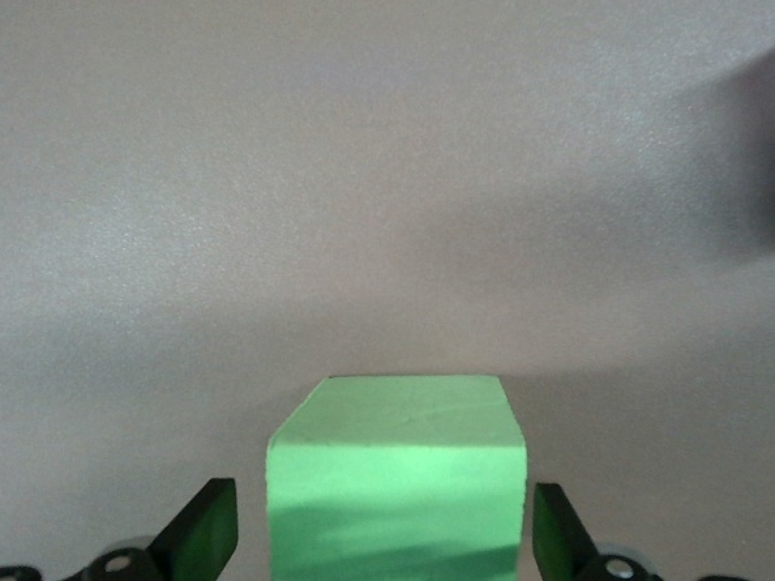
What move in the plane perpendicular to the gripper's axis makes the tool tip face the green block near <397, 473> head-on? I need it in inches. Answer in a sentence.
The sideways and vertical offset from the gripper's axis to the green block near <397, 473> is 0.2 inches right and 1.3 inches up.
